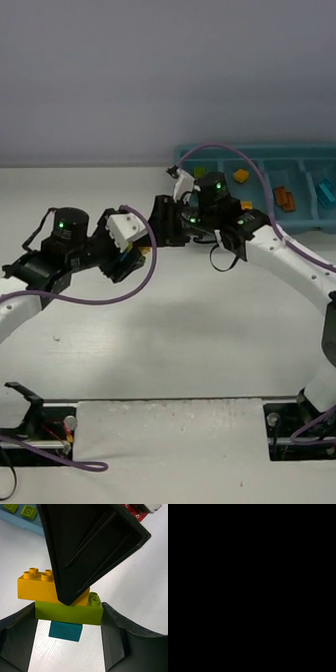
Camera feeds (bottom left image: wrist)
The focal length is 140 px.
Looking at this photo, is pixel <95, 512> farther from the camera than the cyan brick at <65, 630>?
nope
Judge whether the green brick at <67, 613> lies more than 10 inches away from the camera.
nope
Measure the straight-line distance from the green brick at <67, 613> to the cyan brick at <65, 630>.
roughly 0.8 inches
Measure how far the yellow brick at <36, 588> and pixel <45, 648> are from each other.
roughly 10.7 inches
depth of the yellow brick at <36, 588>
roughly 4.7 inches
